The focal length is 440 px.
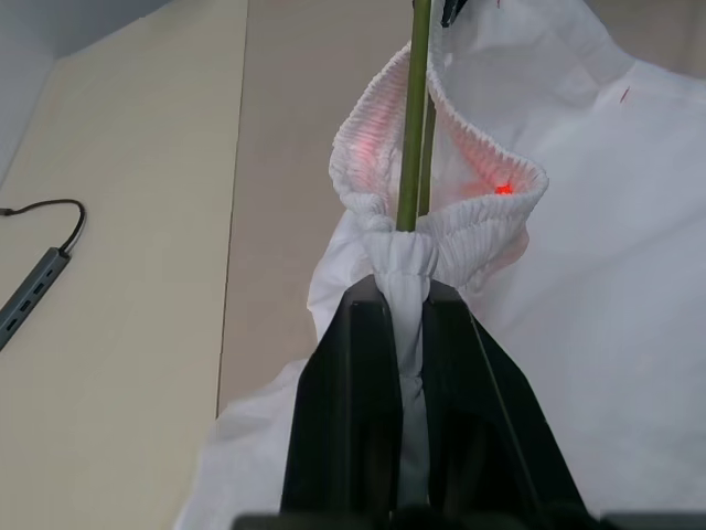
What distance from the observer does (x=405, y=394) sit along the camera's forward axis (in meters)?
0.074

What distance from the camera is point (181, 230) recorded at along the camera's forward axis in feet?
1.281

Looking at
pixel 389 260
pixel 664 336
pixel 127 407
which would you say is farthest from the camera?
pixel 127 407

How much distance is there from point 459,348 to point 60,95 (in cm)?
80.0

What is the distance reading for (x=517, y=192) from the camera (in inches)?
4.60

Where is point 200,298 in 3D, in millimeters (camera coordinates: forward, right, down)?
(341, -120, 24)

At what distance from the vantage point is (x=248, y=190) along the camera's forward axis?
380 mm

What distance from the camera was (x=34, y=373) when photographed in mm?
378

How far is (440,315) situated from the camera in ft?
0.239

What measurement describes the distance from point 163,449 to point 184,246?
16.8 cm

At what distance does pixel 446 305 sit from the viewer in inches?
2.97

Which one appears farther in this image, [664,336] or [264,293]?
[264,293]

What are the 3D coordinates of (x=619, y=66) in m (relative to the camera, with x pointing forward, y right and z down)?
(0.257, 0.159, -0.121)

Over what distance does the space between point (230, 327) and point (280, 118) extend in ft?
0.683

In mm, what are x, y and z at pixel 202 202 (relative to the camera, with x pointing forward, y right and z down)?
(397, -138, -60)

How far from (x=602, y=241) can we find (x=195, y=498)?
274mm

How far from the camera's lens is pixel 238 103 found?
0.452m

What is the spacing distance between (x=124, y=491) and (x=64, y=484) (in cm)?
6.0

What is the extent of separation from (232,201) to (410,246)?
326mm

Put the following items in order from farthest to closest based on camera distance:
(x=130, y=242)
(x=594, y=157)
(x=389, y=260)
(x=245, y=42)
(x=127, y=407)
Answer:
(x=245, y=42) → (x=130, y=242) → (x=127, y=407) → (x=594, y=157) → (x=389, y=260)

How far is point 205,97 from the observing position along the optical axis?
19.05 inches

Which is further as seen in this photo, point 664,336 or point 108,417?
point 108,417

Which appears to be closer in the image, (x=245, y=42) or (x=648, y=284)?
(x=648, y=284)
